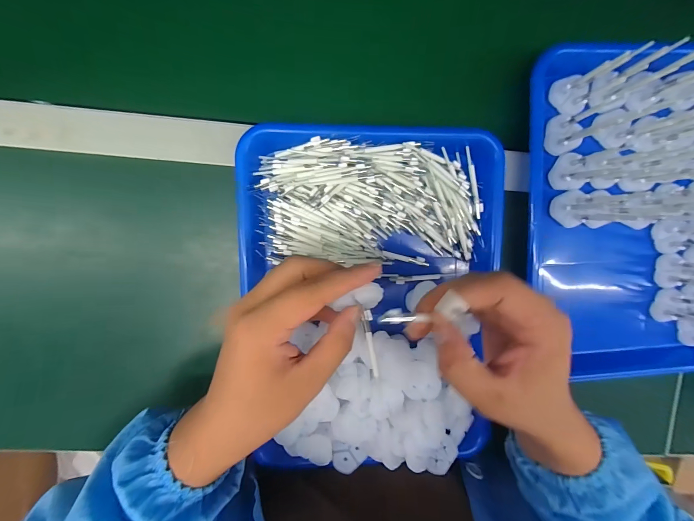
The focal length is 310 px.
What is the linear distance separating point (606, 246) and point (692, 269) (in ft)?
0.29

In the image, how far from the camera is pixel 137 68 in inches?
23.43

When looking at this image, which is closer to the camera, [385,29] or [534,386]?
[534,386]

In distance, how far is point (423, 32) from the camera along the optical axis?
0.71 metres

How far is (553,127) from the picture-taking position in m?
0.31

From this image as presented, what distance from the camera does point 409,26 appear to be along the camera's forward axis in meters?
0.71

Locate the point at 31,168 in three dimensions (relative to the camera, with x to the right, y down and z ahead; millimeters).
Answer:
(-383, -112, 381)

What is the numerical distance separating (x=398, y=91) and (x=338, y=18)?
0.21 metres

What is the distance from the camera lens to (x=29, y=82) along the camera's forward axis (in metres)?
0.48

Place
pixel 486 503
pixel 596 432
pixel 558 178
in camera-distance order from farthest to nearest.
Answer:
pixel 558 178, pixel 486 503, pixel 596 432

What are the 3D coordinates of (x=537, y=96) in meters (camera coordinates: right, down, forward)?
(0.177, -0.153, 0.293)

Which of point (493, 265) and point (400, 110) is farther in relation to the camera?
point (400, 110)

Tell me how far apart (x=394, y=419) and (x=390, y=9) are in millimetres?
818

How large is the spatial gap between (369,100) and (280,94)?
0.748 feet

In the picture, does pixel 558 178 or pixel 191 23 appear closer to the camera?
pixel 558 178

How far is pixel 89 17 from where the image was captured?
52.3cm

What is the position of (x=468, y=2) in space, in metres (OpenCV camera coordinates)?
(0.249, -0.528, 0.643)

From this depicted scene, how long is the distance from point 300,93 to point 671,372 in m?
0.85

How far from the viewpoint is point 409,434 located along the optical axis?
0.973 feet

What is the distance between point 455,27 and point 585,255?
1.964ft

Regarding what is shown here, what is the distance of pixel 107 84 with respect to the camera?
56.7cm

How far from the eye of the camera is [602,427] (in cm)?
25.4

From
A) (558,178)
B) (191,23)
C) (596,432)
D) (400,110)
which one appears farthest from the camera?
(400,110)
